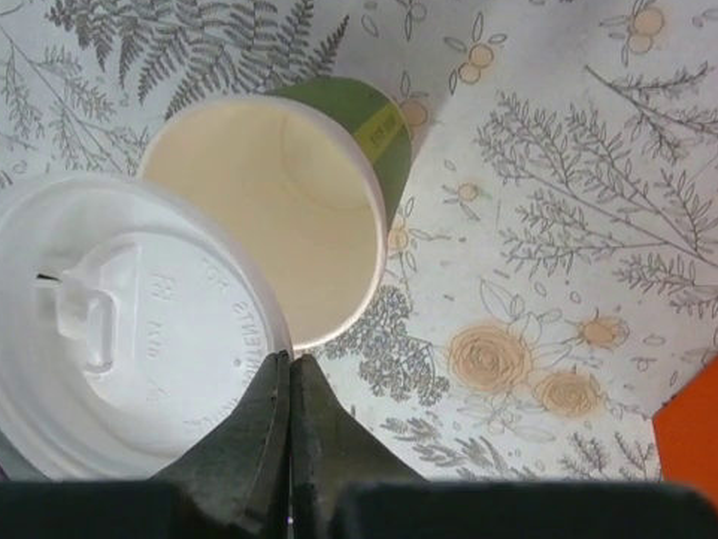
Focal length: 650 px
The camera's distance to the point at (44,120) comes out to 343 mm.
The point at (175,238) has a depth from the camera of 151 mm.
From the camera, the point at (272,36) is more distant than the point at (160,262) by 136 mm.
